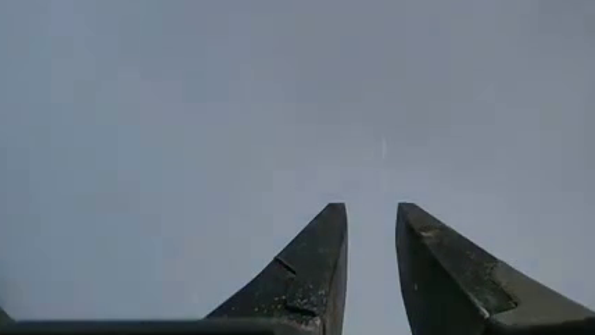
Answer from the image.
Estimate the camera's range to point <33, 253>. 33.9 cm
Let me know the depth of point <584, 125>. 24.7 cm
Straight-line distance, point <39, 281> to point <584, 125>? 37.9 cm
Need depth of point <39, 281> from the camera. 34.4 cm
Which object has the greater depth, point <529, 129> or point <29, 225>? point <29, 225>
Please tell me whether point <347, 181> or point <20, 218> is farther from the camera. point <20, 218>
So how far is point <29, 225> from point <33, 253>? 2.1 cm
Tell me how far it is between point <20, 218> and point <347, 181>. 23.3 cm
